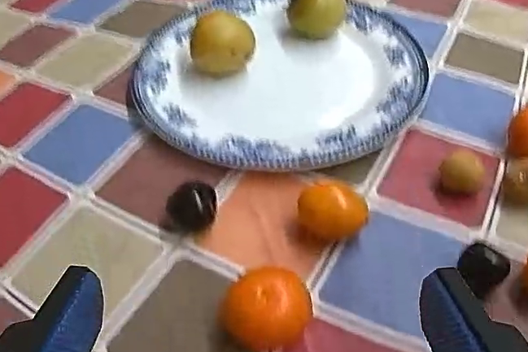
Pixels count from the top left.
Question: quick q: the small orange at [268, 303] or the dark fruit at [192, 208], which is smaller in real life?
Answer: dark fruit

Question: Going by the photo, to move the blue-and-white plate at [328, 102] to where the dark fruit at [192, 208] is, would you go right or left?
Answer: left

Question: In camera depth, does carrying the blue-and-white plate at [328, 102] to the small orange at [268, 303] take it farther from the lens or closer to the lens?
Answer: closer

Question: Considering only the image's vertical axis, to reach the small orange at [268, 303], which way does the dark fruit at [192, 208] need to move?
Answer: down

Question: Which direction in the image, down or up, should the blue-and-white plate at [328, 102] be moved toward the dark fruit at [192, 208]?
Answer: down

